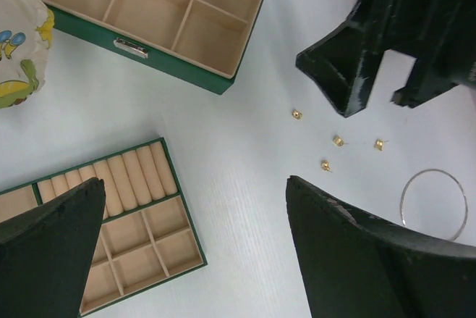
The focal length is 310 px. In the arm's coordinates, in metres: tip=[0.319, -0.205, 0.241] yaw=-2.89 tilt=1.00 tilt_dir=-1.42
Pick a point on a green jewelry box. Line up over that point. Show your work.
Green jewelry box: at (149, 252)
Going straight down, the gripper lands at: (165, 180)
Error right in the image ≈ -0.017 m
Error up in the image ≈ -0.083 m
Image right, in the arm's axes = (cos(yaw), sin(yaw)) = (cos(-2.89), sin(-2.89)) = (-0.969, -0.249)
Image up, in the arm's axes = (-sin(yaw), cos(yaw)) = (0.249, -0.969)
Move = error right * image right + error up * image up = -0.017 * (-0.969, -0.249) + (-0.083) * (0.249, -0.969) = (-0.004, 0.085) m
Goal = tip + move = (0.319, -0.205) + (-0.004, 0.085) = (0.315, -0.120) m
Distance to move = sqrt((-0.004)^2 + 0.085^2) = 0.085 m
Already lined up (within 0.02 m)? 0.085 >= 0.02, so no
